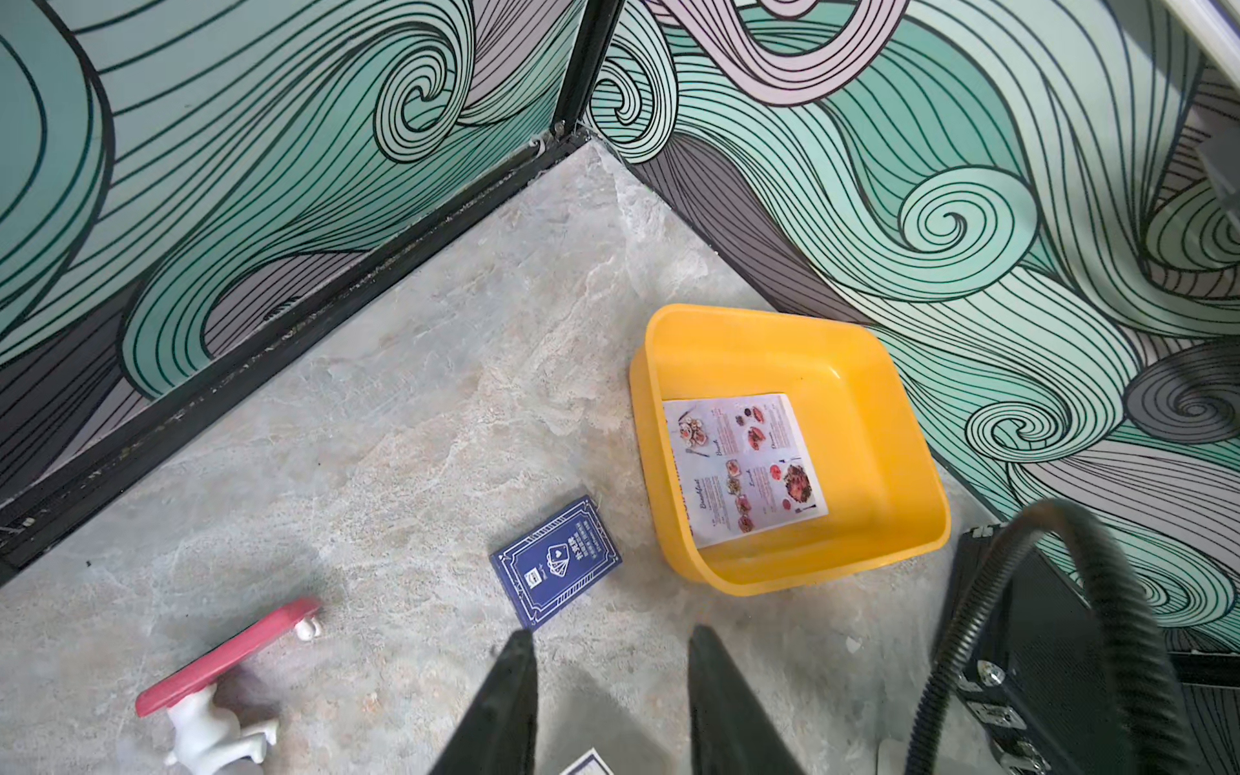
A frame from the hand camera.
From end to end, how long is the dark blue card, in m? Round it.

Approx. 0.09 m.

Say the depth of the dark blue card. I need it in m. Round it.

Approx. 0.34 m.

